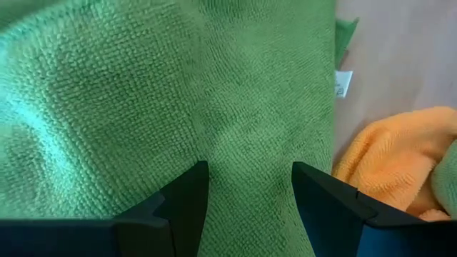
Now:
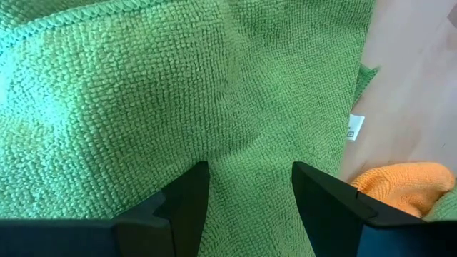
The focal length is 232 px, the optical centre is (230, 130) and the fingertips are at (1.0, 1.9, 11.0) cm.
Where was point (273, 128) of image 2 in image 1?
[253, 101]
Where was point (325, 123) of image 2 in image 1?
[309, 86]
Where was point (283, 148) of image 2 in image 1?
[267, 119]
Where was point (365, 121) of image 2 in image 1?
[353, 76]
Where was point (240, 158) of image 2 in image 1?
[228, 136]
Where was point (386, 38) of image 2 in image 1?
out of view
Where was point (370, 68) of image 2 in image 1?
[350, 21]
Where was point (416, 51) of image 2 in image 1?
out of view
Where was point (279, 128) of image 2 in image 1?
[259, 100]
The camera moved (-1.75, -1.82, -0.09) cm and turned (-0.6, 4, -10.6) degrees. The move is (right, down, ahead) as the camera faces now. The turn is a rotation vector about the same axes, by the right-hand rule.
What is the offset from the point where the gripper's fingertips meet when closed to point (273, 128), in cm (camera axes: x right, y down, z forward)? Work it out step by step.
Same point in image 1: (253, 101)
Lens distortion: small
Corrected for the turn = (253, 101) rotated by (0.6, -4, 10.6) degrees = (242, 102)
Shift in x = 242 - 273 = -31 px
Pixels from centre = 242 - 230 = 12 px
Depth = (focal length * move right - pixels from centre * move ahead) / shift = (232 * (-1.75) - 12 * (-0.09)) / (-31) = (-406 - (-1.08)) / (-31) = -404.92 / (-31) = 13.1 cm
Right of the camera = (x - centre x) * depth / focal length = (273 - 230) * 13.1 / 232 = 2.4 cm
Down from the camera = (y - centre y) * depth / focal length = (128 - 130) * 13.1 / 232 = -0.1 cm
Offset = (right, down, depth) - fingertips = (2.4, -0.1, 13.1) - (1.0, 1.9, 11.0) = (1.4, -2.0, 2.1) cm
Is that point where the fingertips would close? no
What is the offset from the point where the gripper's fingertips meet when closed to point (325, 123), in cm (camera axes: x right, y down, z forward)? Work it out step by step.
Same point in image 1: (309, 86)
Lens distortion: small
Corrected for the turn = (309, 86) rotated by (0.6, -4, 10.6) degrees = (298, 98)
Shift in x = 298 - 325 = -27 px
Pixels from centre = 298 - 230 = 68 px
Depth = (focal length * move right - pixels from centre * move ahead) / shift = (232 * (-1.75) - 68 * (-0.09)) / (-27) = (-406 - (-6.12)) / (-27) = -399.88 / (-27) = 14.8 cm
Right of the camera = (x - centre x) * depth / focal length = (325 - 230) * 14.8 / 232 = 6.1 cm
Down from the camera = (y - centre y) * depth / focal length = (123 - 130) * 14.8 / 232 = -0.4 cm
Offset = (right, down, depth) - fingertips = (6.1, -0.4, 14.8) - (1.0, 1.9, 11.0) = (5.1, -2.3, 3.8) cm
Is that point where the fingertips would close? no
